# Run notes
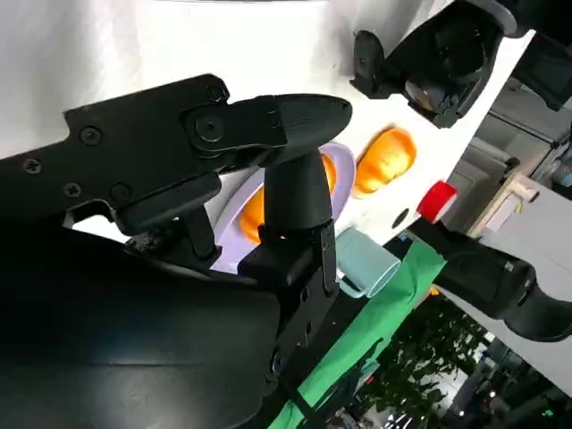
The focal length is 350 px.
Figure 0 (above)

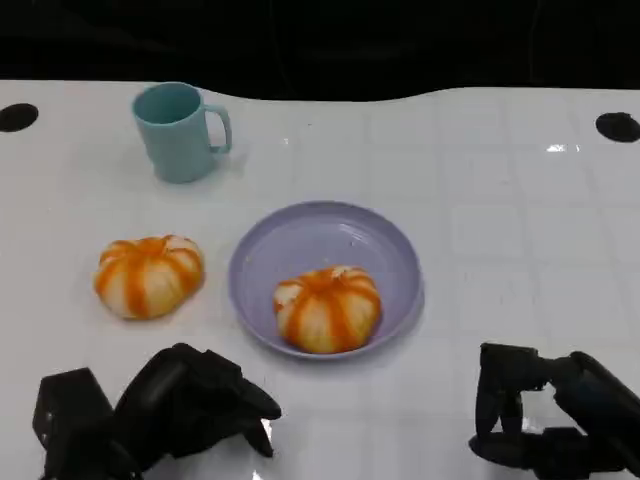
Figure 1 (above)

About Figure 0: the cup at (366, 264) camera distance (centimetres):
55
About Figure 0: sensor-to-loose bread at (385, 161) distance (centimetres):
43
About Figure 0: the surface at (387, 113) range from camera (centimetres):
42
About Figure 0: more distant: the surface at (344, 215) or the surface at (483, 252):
surface at (483, 252)
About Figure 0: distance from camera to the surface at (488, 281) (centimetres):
147
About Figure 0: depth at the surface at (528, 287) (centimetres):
144
